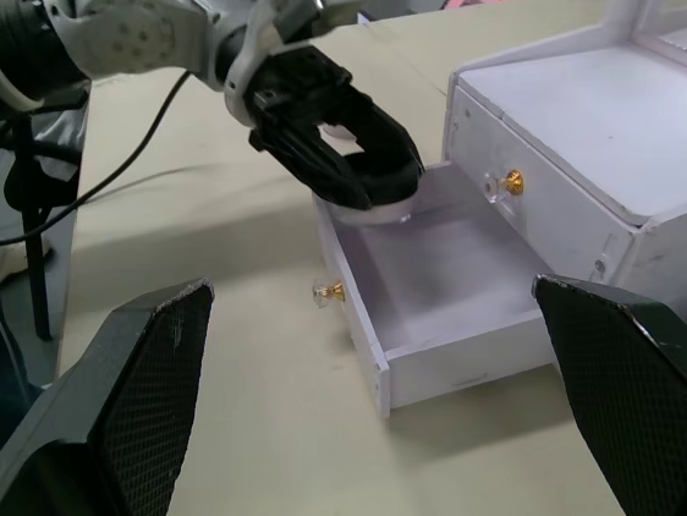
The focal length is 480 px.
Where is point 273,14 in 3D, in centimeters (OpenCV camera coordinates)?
(-3.7, -12.9, 25.0)

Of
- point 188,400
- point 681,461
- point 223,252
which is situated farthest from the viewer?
point 223,252

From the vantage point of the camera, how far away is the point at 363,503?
0.785 ft

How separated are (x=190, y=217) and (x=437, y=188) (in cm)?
20.9

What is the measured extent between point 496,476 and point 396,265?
0.144 metres

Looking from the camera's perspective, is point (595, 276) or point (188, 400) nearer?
point (188, 400)

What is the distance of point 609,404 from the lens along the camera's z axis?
0.079 metres

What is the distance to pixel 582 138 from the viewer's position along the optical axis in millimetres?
243

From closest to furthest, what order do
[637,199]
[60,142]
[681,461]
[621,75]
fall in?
1. [681,461]
2. [637,199]
3. [621,75]
4. [60,142]

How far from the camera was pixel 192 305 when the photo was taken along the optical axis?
0.090m

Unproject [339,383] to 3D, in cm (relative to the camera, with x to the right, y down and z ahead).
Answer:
(-0.3, 7.4, 28.8)

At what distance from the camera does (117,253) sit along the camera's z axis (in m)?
0.380

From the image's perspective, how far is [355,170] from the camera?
0.948 feet

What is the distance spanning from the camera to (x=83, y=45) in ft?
0.934

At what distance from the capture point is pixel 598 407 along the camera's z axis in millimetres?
82

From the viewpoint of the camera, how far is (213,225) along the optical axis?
400 millimetres

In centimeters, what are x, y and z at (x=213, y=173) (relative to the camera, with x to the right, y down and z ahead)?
(-12.4, -8.1, 45.5)

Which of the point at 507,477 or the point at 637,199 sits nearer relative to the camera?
the point at 637,199

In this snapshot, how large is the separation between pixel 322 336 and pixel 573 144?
0.182 metres

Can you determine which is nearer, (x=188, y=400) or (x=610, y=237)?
(x=188, y=400)

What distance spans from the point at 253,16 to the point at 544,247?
0.206m

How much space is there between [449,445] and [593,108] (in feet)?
0.659
